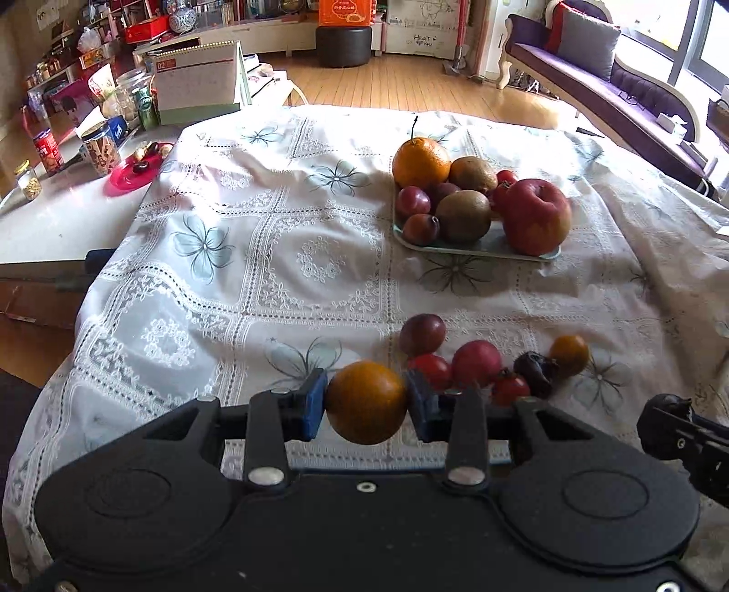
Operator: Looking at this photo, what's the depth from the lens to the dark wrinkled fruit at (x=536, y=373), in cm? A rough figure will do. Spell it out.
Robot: twenty-four centimetres
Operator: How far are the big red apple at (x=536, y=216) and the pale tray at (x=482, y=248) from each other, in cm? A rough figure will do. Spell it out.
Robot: seven centimetres
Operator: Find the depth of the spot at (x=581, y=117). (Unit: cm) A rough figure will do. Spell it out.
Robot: one hundred seventy-one centimetres
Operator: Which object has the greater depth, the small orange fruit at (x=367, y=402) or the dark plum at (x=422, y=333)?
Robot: the dark plum
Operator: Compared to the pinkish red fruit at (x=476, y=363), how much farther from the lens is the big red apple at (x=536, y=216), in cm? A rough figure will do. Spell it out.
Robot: four centimetres
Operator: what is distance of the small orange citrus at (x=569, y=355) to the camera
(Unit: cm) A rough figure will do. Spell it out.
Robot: twenty-five centimetres
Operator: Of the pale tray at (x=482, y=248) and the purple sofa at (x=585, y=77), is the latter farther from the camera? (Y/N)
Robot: Y
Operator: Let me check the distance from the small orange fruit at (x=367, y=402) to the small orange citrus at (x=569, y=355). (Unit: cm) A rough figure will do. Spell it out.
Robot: twenty-one centimetres
